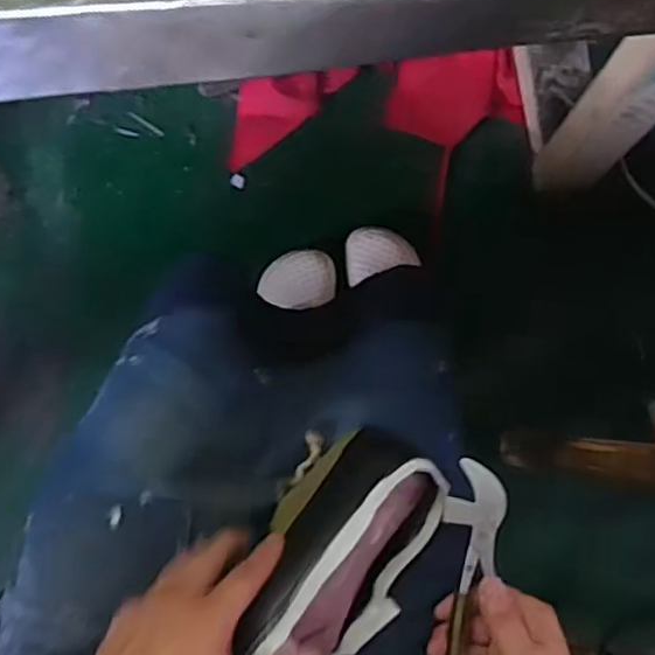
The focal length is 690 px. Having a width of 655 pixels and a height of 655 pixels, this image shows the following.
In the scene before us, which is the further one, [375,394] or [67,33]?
[375,394]

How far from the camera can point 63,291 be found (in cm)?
101.9

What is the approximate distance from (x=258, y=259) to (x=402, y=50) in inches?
25.30

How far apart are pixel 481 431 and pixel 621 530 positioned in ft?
0.796

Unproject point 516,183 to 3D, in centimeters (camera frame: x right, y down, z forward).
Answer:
(29.1, -21.2, 103.8)

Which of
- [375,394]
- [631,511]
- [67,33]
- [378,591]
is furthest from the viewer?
[631,511]

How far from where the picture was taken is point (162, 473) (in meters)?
0.508

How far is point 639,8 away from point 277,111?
707 mm

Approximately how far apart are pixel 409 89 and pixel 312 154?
0.178m

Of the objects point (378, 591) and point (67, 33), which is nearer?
point (67, 33)

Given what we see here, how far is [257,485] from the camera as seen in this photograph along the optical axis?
545 millimetres

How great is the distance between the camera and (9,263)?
102.2 cm

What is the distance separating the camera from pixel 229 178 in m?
1.061

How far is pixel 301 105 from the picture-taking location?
3.530ft

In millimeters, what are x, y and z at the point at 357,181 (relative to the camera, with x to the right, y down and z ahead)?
(54, -218, 1080)

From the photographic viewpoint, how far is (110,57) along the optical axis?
41.6cm

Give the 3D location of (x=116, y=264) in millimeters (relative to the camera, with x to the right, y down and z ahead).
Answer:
(-295, -84, 1030)

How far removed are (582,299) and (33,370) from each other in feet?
2.645

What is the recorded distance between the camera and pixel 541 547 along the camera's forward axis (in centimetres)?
97.5

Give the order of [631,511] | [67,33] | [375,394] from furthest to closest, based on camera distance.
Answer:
[631,511], [375,394], [67,33]

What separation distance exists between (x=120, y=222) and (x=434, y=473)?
71.7 centimetres

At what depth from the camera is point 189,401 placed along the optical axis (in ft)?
1.788
